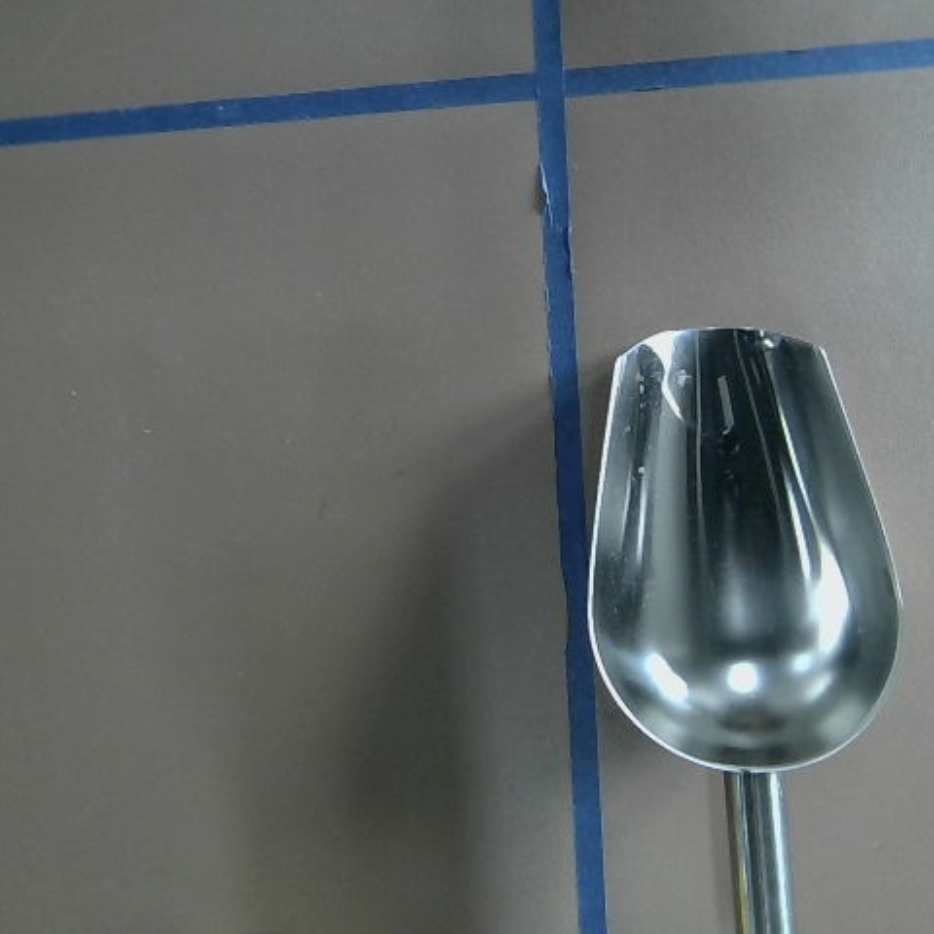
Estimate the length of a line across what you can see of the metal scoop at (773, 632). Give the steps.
True size ~ 9.6 cm
Opposite edges: (588, 620), (898, 641)
Apparent size = sqrt((898 - 588)**2 + (641 - 620)**2) = 311 px
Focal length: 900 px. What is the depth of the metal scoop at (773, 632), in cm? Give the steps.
Depth = focal length * true size / apparent size = 900 * 9.6 / 311 = 27.8 cm
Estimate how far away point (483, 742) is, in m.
0.330
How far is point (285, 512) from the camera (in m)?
0.335
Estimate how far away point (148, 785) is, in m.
0.340
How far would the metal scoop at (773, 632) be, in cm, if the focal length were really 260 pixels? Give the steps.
Depth = focal length * true size / apparent size = 260 * 9.6 / 311 = 8.0 cm
